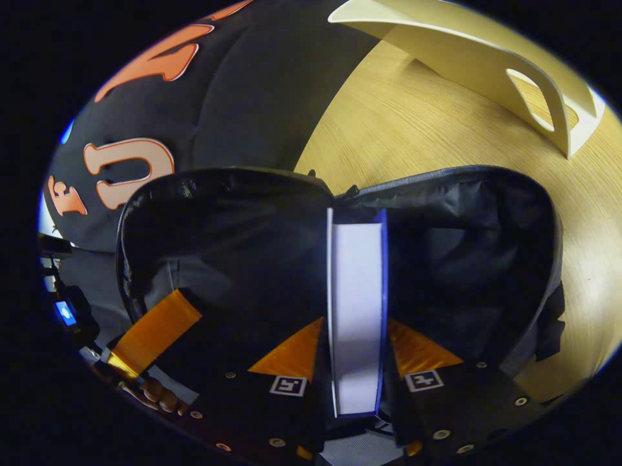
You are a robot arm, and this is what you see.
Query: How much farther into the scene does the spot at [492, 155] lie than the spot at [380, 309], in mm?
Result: 25 millimeters
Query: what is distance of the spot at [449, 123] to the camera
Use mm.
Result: 165 millimeters
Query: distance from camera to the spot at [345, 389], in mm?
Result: 88 millimeters
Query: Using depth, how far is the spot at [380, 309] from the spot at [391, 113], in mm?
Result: 311 millimeters
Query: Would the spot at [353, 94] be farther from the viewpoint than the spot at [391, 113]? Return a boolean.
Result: True
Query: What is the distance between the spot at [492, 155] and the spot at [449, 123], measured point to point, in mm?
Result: 72 millimeters
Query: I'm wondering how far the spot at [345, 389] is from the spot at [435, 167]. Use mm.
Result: 244 millimeters
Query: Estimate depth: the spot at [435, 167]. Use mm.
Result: 189 millimeters
